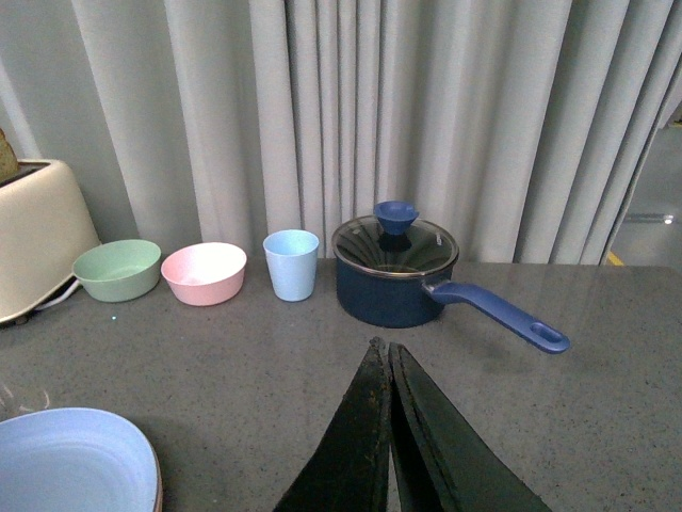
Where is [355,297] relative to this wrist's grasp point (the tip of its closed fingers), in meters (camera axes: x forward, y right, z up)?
(0.452, 0.010, -0.024)

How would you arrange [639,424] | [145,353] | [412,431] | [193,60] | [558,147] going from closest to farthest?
[412,431] < [639,424] < [145,353] < [193,60] < [558,147]

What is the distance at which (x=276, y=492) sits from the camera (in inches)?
13.96

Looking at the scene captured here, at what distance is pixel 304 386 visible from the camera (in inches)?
18.13

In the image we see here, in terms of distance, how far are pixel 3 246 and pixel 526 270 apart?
735mm

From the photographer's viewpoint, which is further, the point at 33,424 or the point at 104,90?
the point at 104,90

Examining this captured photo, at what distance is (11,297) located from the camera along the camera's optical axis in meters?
0.529

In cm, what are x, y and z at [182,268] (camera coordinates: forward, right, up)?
(63.3, -23.7, -1.1)

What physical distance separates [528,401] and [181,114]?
0.599 metres

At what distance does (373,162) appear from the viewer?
0.616m

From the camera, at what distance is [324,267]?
2.241ft

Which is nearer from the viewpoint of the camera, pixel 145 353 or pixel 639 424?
pixel 639 424

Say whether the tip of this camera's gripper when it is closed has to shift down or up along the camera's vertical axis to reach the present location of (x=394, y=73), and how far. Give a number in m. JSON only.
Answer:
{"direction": "up", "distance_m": 0.268}

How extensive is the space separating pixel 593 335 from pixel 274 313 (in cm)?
41.9

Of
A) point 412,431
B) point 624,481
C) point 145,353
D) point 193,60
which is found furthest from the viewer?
point 193,60

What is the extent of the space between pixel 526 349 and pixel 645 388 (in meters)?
0.125

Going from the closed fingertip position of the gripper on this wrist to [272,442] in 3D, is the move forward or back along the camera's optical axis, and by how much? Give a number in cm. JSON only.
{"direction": "forward", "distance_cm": 29.8}

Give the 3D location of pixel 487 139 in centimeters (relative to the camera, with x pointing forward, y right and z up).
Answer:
(63.6, 21.9, 18.3)

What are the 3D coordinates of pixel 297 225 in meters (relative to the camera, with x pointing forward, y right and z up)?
(0.677, -0.070, 0.056)

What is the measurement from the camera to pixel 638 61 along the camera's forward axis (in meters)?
0.523

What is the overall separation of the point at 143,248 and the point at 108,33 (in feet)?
0.985

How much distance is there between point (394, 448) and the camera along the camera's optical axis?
8.0 centimetres

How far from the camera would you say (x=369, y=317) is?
0.552m

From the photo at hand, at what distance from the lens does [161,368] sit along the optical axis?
48.5cm

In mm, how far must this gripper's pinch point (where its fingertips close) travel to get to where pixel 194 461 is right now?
352

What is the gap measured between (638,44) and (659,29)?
22 millimetres

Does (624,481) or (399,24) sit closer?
(624,481)
